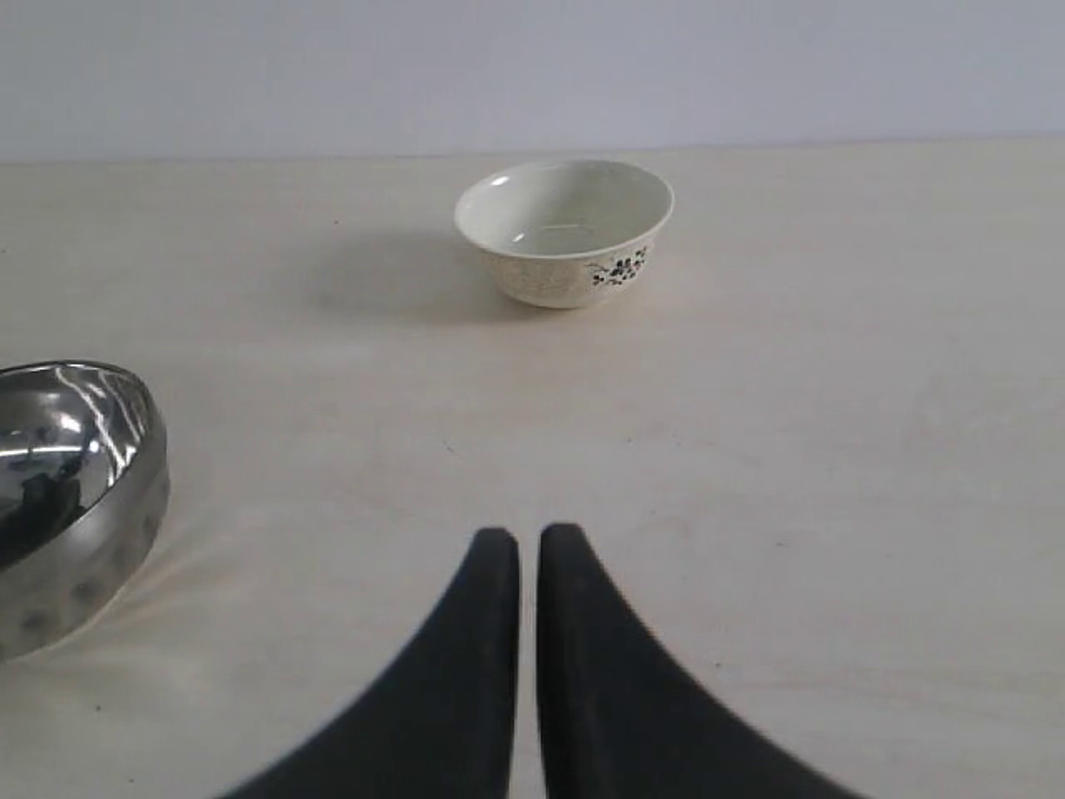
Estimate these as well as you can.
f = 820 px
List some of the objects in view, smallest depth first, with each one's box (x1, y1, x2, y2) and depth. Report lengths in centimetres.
silver metal bowl: [0, 361, 170, 661], 36.6 cm
white ceramic bowl: [454, 160, 674, 308], 52.1 cm

